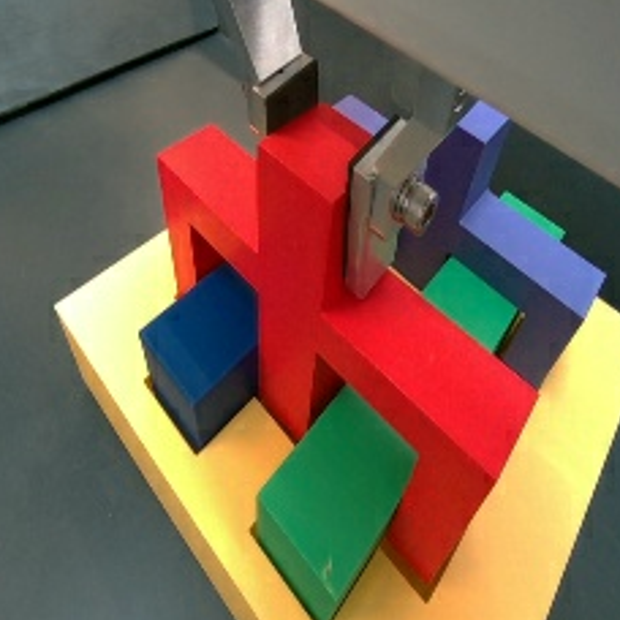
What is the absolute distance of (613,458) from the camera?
0.265 m

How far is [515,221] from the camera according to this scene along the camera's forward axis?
0.697 feet

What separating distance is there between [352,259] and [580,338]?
177 millimetres

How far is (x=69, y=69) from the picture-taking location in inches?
15.67

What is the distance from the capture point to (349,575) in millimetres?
130

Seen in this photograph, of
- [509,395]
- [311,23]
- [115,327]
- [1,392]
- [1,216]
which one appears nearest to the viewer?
[509,395]

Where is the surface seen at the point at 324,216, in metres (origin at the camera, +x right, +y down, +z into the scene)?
(0.004, -0.019, 0.116)

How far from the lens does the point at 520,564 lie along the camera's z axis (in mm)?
169

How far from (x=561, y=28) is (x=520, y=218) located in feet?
0.562

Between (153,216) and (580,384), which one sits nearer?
(580,384)

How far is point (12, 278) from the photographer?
0.930ft

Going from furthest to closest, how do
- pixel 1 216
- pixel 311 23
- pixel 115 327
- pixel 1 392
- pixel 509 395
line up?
pixel 311 23, pixel 1 216, pixel 1 392, pixel 115 327, pixel 509 395

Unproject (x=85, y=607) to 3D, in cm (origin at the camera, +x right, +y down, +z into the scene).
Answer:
(-10.5, 10.4, 19.2)

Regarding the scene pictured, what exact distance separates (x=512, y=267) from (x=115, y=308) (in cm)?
19.3

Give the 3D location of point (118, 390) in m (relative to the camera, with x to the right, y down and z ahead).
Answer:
(-0.087, 0.027, 0.189)

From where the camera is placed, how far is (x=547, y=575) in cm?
16.8

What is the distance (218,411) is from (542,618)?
0.455 feet

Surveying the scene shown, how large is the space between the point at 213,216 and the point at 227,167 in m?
0.023

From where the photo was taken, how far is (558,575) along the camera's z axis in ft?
0.553

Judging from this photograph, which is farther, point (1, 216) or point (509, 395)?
point (1, 216)

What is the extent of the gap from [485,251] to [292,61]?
12.1cm

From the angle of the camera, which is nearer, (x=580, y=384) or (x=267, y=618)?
(x=267, y=618)

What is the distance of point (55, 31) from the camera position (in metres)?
0.392
